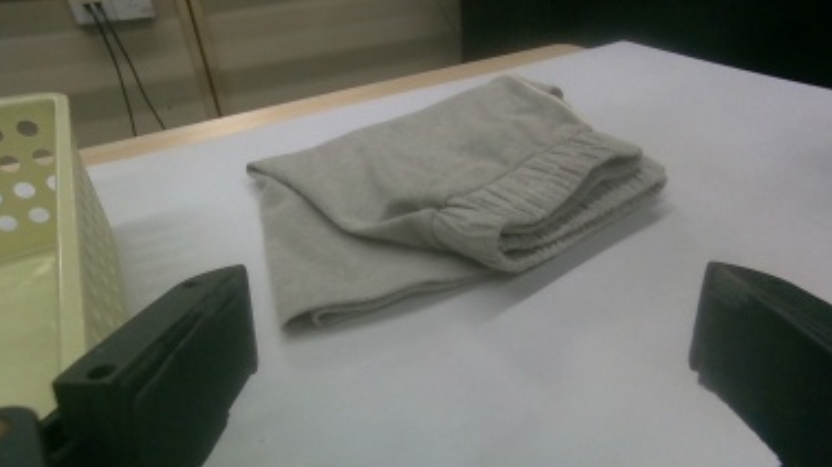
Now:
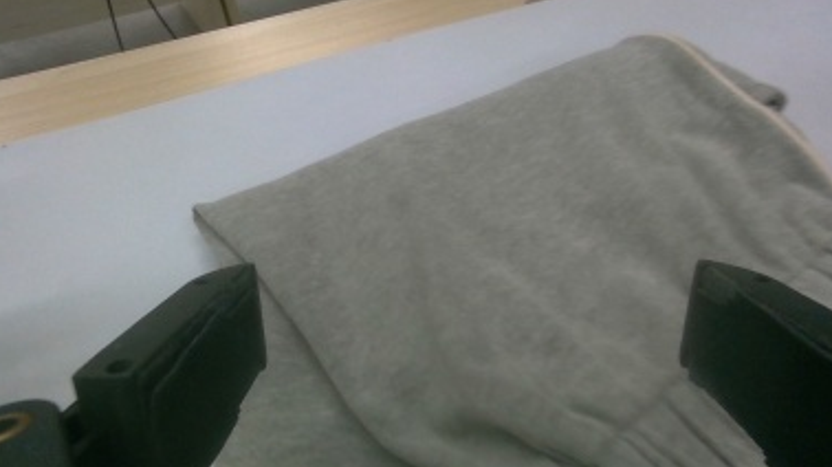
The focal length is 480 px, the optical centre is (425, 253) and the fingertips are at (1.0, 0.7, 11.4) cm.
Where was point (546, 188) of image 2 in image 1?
[441, 142]
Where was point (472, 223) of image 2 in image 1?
[398, 156]
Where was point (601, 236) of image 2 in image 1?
[467, 155]
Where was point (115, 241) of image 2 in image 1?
[200, 184]
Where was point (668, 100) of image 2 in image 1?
[507, 102]
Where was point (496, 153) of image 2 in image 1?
[414, 132]
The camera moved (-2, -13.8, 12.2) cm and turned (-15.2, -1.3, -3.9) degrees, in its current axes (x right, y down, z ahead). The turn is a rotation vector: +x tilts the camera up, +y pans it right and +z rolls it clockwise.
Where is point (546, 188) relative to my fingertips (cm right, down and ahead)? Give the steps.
Match in image 1: (441, 142)
Lens distortion: small
Corrected for the turn = (441, 142) rotated by (15.2, 1.3, 3.9) degrees = (467, -3)
Shift in y = -3 − 188 = -191 px
Pixels from centre = -3 − 253 = -256 px
Depth = (focal length × move down − pixels from centre × move ahead) / shift = (480 × (-13.8) − (-256) × 12.2) / (-191) = (-6624 − (-3123.2)) / (-191) = -3500.8 / (-191) = 18.3 cm
Right of the camera = (x − centre x) × depth / focal length = (546 − 425) × 18.3 / 480 = 4.6 cm
Down from the camera = (y − centre y) × depth / focal length = (188 − 253) × 18.3 / 480 = -2.5 cm
Offset = (right, down, depth) − fingertips = (4.6, -2.5, 18.3) − (1.0, 0.7, 11.4) = (3.6, -3.2, 6.9) cm
Between the fingers? no
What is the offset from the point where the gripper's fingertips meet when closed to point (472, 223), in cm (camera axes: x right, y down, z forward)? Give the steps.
Match in image 1: (398, 156)
Lens distortion: small
Corrected for the turn = (398, 156) rotated by (15.2, 1.3, 3.9) degrees = (419, 11)
Shift in y = 11 − 223 = -212 px
Pixels from centre = 11 − 253 = -242 px
Depth = (focal length × move down − pixels from centre × move ahead) / shift = (480 × (-13.8) − (-242) × 12.2) / (-212) = (-6624 − (-2952.4)) / (-212) = -3671.6 / (-212) = 17.3 cm
Right of the camera = (x − centre x) × depth / focal length = (472 − 425) × 17.3 / 480 = 1.7 cm
Down from the camera = (y − centre y) × depth / focal length = (223 − 253) × 17.3 / 480 = -1.1 cm
Offset = (right, down, depth) − fingertips = (1.7, -1.1, 17.3) − (1.0, 0.7, 11.4) = (0.7, -1.8, 5.9) cm
Between the fingers? no
